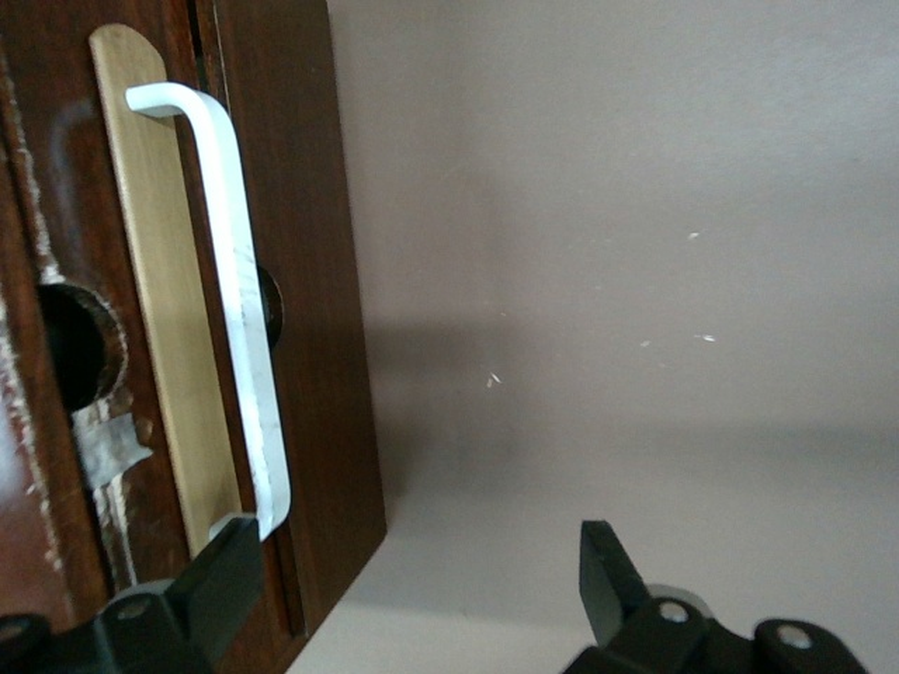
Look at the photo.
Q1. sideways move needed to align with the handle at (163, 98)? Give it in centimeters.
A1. 8.4 cm to the left

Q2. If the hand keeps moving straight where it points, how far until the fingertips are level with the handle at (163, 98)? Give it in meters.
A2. 0.024 m

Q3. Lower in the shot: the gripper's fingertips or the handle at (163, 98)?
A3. the gripper's fingertips

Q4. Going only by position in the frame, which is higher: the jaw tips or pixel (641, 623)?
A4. the jaw tips

